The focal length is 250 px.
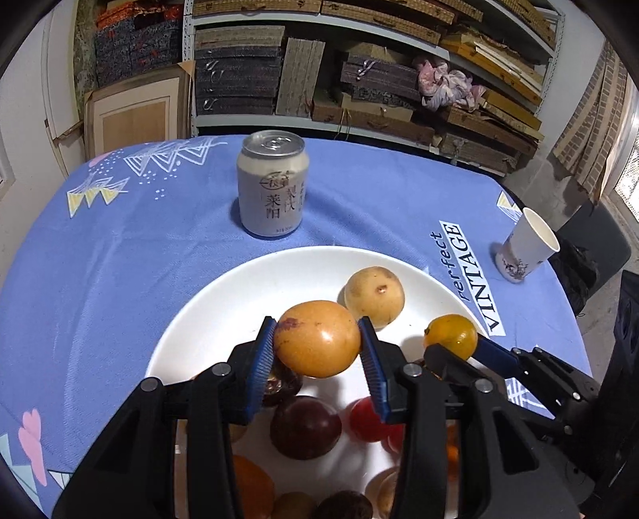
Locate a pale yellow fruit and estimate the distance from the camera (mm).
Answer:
(375, 296), 165 mm

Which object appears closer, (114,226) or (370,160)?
(114,226)

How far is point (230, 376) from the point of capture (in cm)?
7.4

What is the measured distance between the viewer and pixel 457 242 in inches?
11.05

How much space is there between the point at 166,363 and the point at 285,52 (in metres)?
1.161

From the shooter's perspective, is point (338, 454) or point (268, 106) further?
point (268, 106)

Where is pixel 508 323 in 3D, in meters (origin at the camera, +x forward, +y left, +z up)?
(0.214, -0.224, -0.070)

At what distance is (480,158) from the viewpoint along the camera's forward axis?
3.368 feet

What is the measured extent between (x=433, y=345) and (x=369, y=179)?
25.7 cm

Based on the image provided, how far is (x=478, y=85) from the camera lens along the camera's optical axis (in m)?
0.779

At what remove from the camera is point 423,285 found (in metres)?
0.191

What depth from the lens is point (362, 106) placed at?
947 millimetres

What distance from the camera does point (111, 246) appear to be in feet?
0.655

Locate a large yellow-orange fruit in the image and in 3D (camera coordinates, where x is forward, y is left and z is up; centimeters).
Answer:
(317, 339), at (10.0, -0.1, -3.2)

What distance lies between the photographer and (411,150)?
1125 mm

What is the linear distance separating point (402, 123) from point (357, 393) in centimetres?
121.7

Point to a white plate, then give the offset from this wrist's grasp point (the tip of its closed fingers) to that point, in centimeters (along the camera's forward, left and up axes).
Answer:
(224, 304), offset (3.0, 6.2, 0.6)

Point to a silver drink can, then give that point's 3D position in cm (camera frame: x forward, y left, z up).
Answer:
[274,185], at (19.1, 3.3, 6.3)

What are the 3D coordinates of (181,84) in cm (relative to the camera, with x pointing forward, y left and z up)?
(71.6, 56.3, 75.6)

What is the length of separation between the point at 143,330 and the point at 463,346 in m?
0.239

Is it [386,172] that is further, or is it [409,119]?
[409,119]
